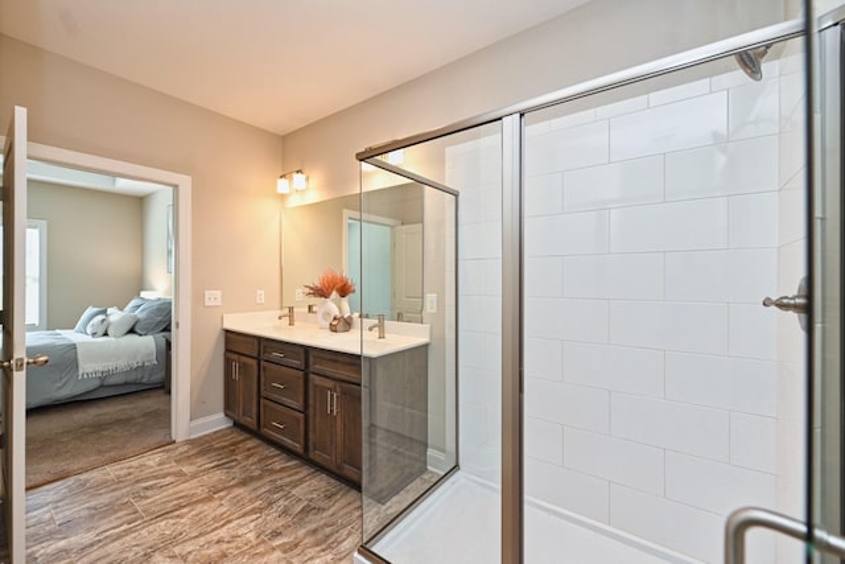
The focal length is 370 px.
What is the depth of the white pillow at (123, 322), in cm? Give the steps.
Endpoints: (107, 320), (137, 320)
Actual size ≈ 32.2 cm
Size in the image = 137 - 107 = 30 px
Depth = focal length * actual size / size in the image = 370 * 32.2 / 30 = 397.1 cm
